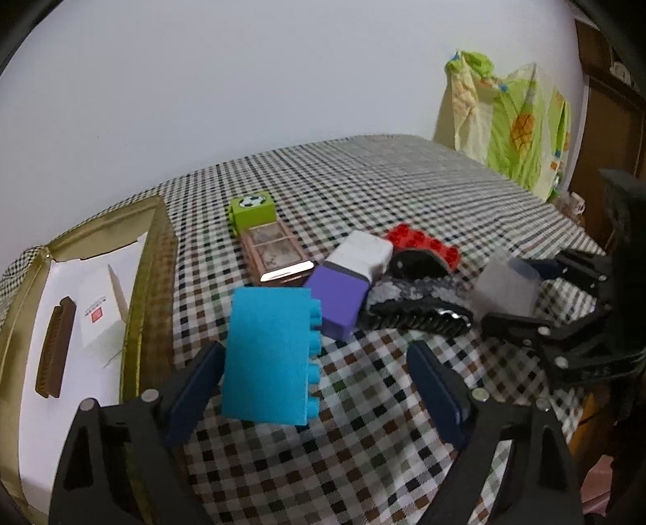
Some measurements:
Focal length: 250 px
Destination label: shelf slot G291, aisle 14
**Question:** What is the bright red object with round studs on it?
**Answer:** It is a toy building brick.

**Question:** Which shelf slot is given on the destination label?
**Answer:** Slot G291

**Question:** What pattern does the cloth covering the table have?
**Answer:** A checked pattern

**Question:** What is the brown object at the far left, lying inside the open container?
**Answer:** Brush

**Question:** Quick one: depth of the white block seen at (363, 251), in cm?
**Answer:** 18.0 cm

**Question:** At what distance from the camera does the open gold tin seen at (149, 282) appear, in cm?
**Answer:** 13.0 cm

